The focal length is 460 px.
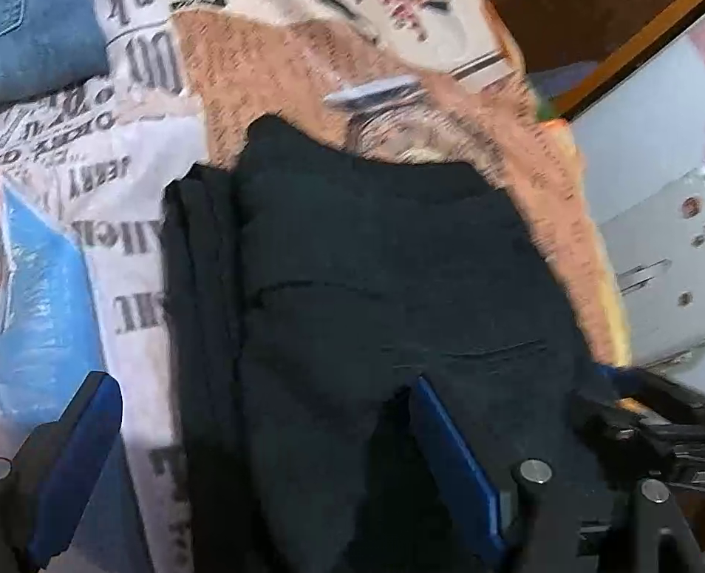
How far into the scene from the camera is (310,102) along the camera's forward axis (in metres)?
0.268

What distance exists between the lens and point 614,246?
0.984 meters

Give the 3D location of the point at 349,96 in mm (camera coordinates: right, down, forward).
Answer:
(1, -131, 297)

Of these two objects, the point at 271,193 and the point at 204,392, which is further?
the point at 271,193

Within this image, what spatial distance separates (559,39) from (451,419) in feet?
7.177

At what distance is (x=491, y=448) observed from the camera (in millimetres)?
87

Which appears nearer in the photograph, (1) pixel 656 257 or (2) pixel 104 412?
(2) pixel 104 412

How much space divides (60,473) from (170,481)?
2.51 inches

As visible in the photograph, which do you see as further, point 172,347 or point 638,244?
point 638,244

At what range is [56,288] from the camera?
0.141 metres

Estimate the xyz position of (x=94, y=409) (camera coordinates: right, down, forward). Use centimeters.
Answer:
(-5.7, 2.9, 8.8)

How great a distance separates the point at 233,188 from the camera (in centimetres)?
16.9

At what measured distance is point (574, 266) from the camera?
0.424 m

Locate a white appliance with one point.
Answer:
(698, 256)

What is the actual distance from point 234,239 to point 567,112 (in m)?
1.432

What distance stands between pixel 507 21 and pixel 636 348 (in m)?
1.757

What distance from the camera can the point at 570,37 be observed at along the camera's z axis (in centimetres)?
165.9

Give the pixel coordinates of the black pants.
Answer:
[366, 272]

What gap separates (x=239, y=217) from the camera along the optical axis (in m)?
0.164
